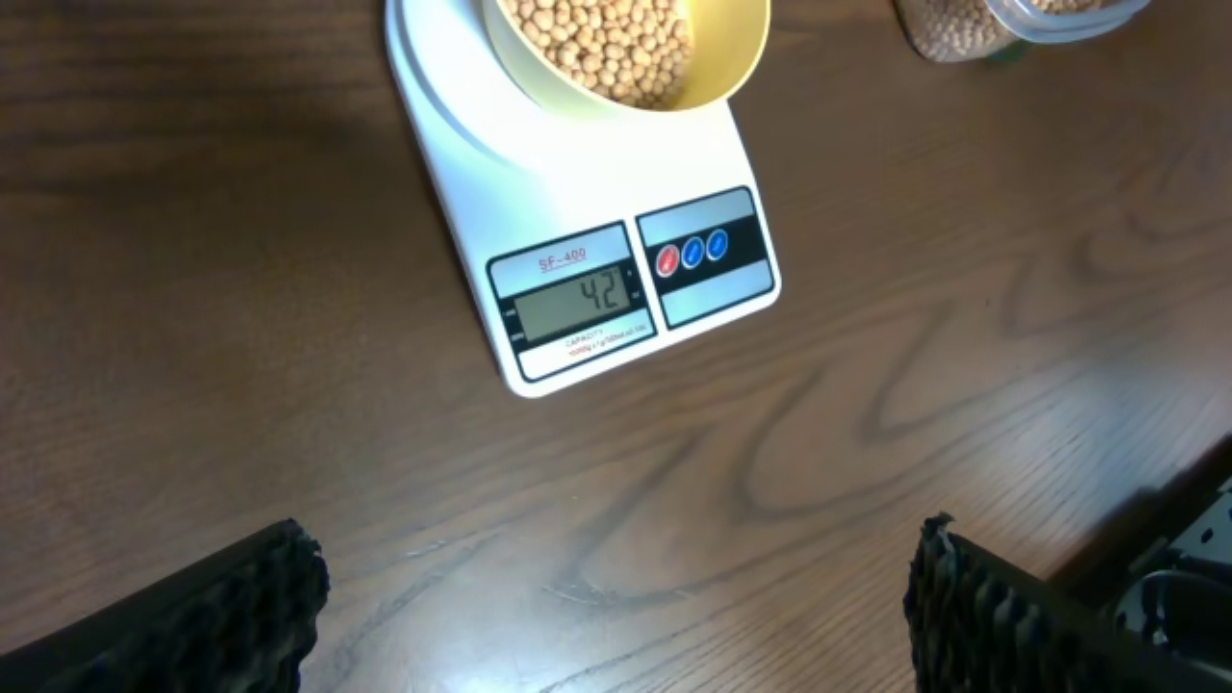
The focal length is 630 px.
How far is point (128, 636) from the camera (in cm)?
6.1
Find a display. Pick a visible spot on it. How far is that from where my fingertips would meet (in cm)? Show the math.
Where the fingertips would meet: at (615, 567), depth: about 9.5 cm
Display: at (588, 297), depth: about 27.9 cm
Forward = object depth - fingertip depth = 27.9 - 9.5 = 18.4 cm
Right of the fingertips: about -1.4 cm
Down from the fingertips: about -5.5 cm
Total distance = sqrt(forward^2 + right^2 + down^2) = sqrt(18.4^2 + (-1.4)^2 + (-5.5)^2) = 19.3 cm
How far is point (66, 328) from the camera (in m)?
0.221
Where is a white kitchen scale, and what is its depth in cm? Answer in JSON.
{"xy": [605, 214], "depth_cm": 28.2}
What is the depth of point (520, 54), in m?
0.217
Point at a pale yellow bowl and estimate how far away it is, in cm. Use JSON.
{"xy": [720, 77], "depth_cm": 25.7}
